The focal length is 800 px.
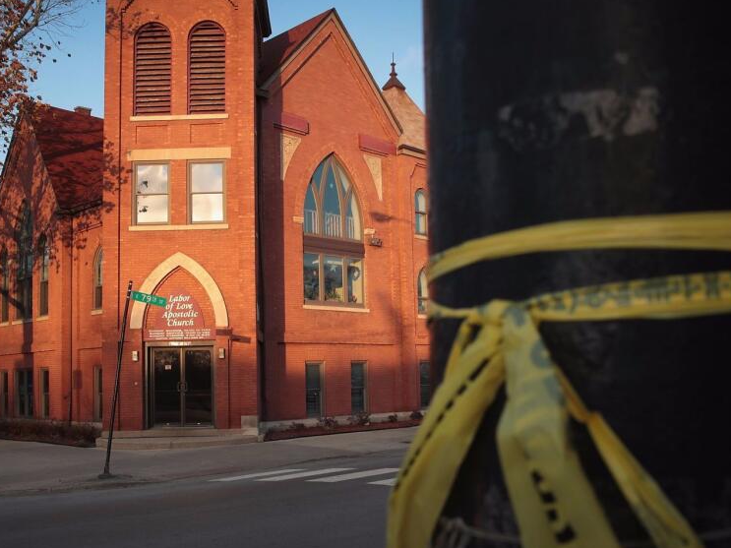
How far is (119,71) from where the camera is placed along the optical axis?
23.0 metres

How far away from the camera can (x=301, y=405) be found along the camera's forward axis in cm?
2419

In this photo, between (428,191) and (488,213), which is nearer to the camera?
(488,213)

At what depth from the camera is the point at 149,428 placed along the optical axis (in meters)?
21.7

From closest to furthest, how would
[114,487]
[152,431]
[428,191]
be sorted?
[428,191] → [114,487] → [152,431]

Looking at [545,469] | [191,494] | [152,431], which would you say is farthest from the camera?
[152,431]

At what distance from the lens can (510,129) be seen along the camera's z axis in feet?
3.69

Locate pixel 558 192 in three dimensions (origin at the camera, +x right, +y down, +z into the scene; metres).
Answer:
(0.25, -0.11, 1.06)

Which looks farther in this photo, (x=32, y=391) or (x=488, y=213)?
(x=32, y=391)

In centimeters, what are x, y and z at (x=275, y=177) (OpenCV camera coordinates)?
(-274, -294, 2452)

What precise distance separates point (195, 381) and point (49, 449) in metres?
4.13

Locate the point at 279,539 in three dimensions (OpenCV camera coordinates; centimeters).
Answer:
(-84, 261, 778)

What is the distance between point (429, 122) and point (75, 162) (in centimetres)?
2910

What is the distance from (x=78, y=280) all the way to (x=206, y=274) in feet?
21.1

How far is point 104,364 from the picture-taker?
76.1ft

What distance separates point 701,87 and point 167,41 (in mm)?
23984

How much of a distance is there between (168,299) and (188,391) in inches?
102

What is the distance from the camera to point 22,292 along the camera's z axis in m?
29.2

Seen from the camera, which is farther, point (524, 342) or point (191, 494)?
point (191, 494)

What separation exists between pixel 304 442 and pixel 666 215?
67.0 feet

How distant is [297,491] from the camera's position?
1136cm

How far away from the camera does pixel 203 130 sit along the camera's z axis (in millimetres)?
22953

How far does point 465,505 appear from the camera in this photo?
1121mm
